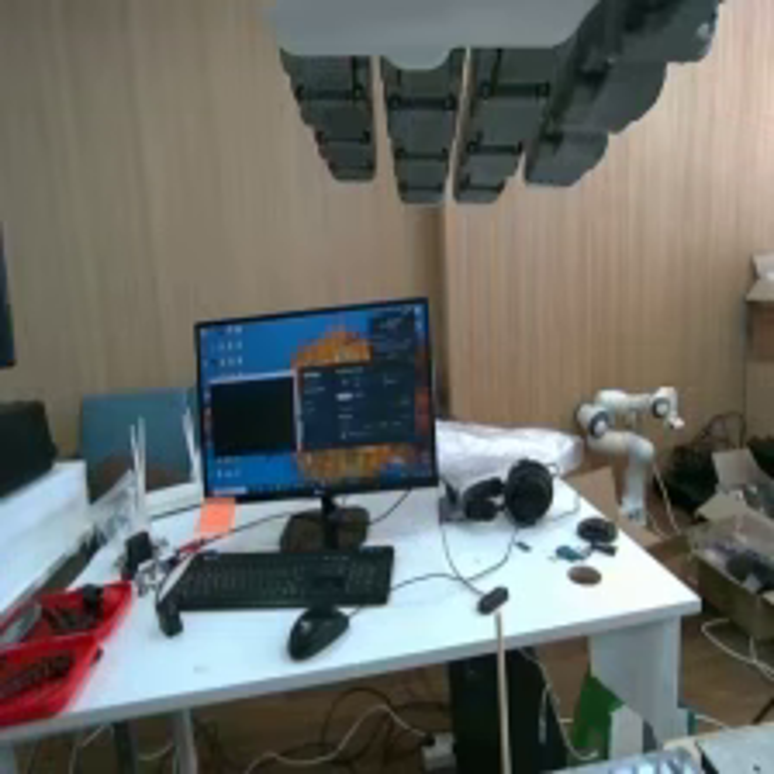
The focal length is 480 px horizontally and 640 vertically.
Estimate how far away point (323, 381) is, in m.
1.093
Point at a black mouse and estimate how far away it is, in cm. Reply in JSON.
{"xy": [316, 630], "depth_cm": 76.6}
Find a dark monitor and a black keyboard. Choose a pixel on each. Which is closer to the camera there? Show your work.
Dark monitor: at (323, 406), depth: about 109.3 cm
Black keyboard: at (364, 575), depth: about 92.4 cm
Compare the depths: 92.4 < 109.3
Closer to the camera: black keyboard
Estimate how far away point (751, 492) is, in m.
2.340
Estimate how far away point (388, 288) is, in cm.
276.6
